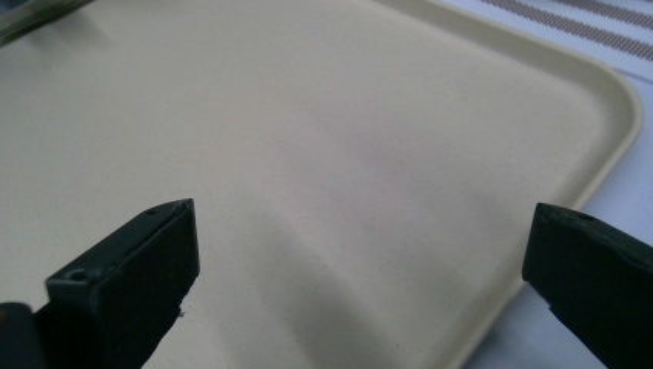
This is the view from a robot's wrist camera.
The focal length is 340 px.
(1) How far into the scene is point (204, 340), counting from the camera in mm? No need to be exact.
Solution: 124
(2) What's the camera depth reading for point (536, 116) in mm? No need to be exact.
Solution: 149
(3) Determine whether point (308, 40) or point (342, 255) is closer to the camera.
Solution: point (342, 255)
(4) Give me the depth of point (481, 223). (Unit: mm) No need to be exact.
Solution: 130
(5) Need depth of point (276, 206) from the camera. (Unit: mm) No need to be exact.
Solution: 148
